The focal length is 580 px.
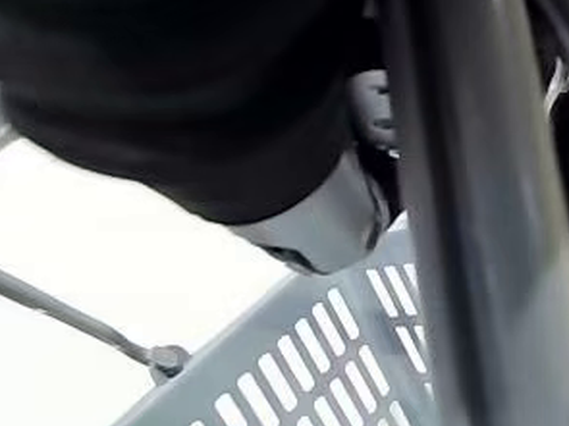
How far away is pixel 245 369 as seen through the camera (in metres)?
0.298

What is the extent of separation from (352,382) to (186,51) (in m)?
0.291

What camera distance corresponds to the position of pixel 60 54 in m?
0.065

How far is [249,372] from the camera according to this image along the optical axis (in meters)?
0.299

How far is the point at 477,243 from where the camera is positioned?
0.052 metres

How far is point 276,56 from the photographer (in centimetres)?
6.5

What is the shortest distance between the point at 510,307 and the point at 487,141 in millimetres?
15

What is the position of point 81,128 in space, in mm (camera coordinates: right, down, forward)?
(-23, -10, 74)

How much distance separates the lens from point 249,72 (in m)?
0.065

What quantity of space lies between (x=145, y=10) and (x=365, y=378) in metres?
0.300

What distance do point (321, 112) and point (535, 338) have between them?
0.039 metres

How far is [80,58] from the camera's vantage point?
6.5 cm

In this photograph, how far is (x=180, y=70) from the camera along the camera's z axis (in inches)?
2.51

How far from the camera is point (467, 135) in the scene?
0.171 ft

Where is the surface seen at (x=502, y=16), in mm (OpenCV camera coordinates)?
(21, -19, 52)

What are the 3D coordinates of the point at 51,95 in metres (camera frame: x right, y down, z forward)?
(-0.026, -0.013, 0.070)

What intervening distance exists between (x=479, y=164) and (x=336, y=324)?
0.285 meters
